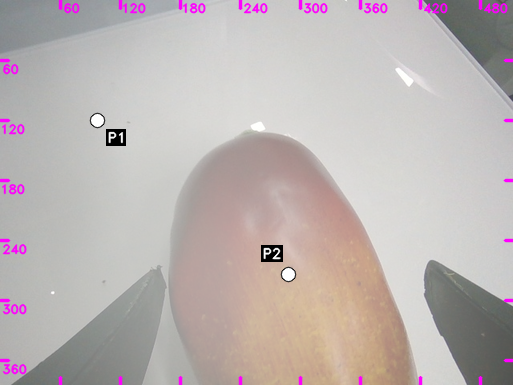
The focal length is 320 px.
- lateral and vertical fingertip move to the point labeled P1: 9cm left, 2cm up
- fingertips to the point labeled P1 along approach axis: 8cm
